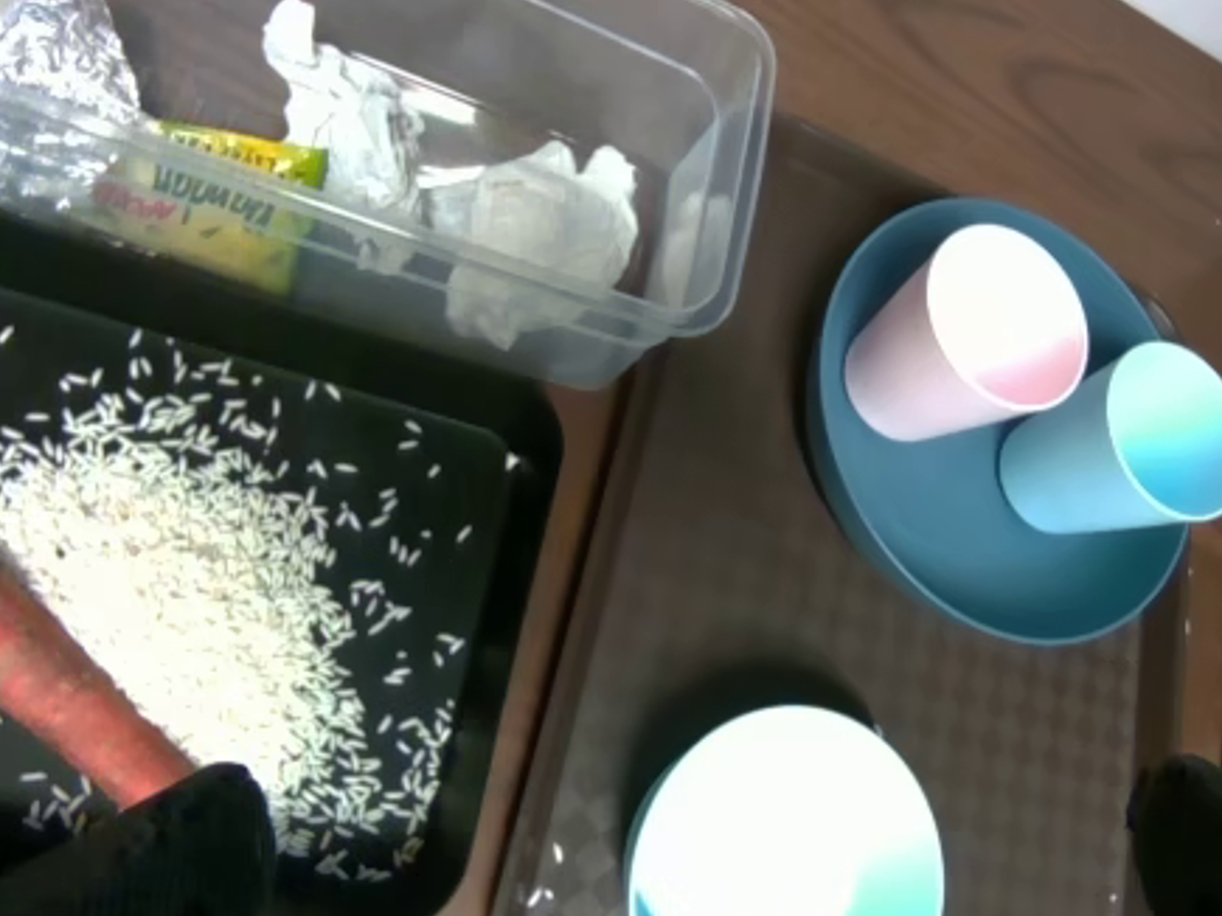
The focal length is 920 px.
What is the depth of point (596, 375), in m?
0.357
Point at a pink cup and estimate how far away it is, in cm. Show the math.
Location: (964, 358)
Edge pixels: (845, 358), (1077, 300)
Size in pixels = sqrt((1077 - 845)^2 + (358 - 300)^2) = 239 px
Physical size ≈ 9.5 cm
Distance = focal length * physical size / size in pixels = 920 * 9.5 / 239 = 36.6 cm
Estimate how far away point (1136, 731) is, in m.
0.440
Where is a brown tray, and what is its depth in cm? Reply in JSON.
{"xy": [740, 619], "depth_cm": 37.7}
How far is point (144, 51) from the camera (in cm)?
34.0
